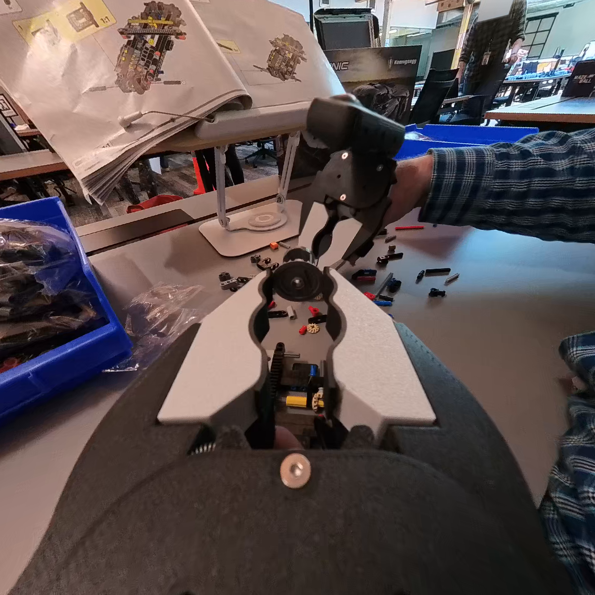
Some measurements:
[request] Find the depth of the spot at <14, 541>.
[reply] It's 0.150 meters away.
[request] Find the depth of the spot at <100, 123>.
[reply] It's 0.268 meters away.
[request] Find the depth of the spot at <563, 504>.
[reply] It's 0.142 meters away.
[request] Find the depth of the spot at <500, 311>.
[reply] It's 0.269 meters away.
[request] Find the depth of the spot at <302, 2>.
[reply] It's 4.776 meters away.
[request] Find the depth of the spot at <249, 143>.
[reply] It's 4.769 meters away.
